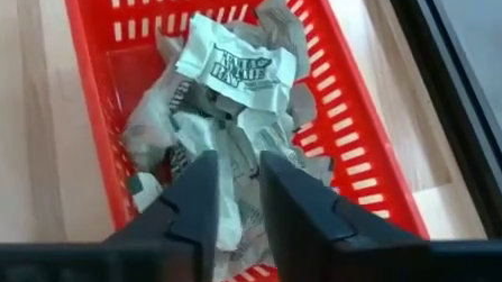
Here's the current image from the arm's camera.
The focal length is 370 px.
Q: Is the closest approach of the TCP's axis to the basket @ <85, 42> within 2.9 centimetres?
A: Nope.
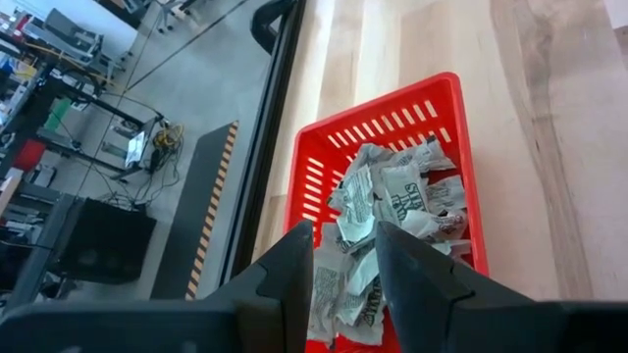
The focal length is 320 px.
Q: Is the closest approach of the TCP's axis to the small red latticed plastic basket @ <439, 98> within 3 centimetres?
A: Nope.
